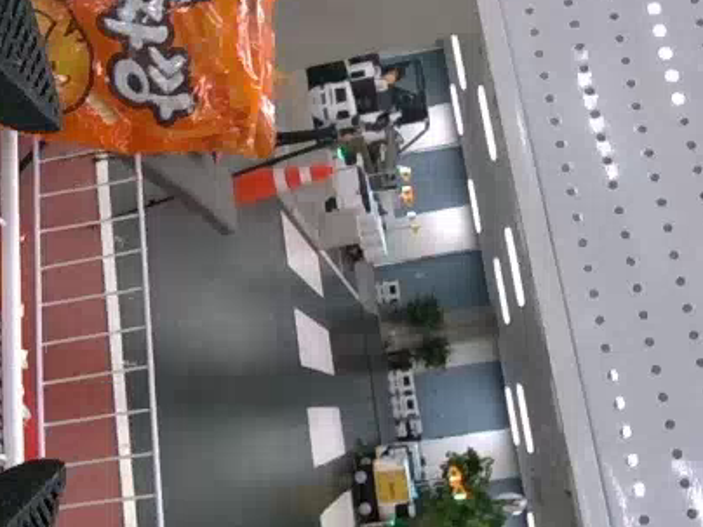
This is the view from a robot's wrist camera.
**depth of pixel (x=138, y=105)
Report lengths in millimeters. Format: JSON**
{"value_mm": 437}

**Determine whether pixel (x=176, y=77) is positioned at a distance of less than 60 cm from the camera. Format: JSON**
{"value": true}

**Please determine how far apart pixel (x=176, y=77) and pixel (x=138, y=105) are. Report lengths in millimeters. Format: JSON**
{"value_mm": 30}

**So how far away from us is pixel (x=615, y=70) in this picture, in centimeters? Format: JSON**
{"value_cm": 44.7}

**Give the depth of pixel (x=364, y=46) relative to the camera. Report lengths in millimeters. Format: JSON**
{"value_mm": 2445}

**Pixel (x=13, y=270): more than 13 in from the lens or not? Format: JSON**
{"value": true}

